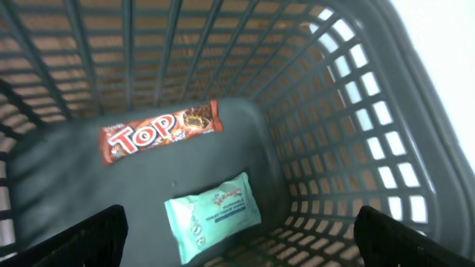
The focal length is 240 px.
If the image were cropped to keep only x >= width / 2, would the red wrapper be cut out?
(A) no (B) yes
B

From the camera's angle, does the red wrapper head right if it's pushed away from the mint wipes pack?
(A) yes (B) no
B

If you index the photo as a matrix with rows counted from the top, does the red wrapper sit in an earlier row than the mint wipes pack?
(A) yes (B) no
A

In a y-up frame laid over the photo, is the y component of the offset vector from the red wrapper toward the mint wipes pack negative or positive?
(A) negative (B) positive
A

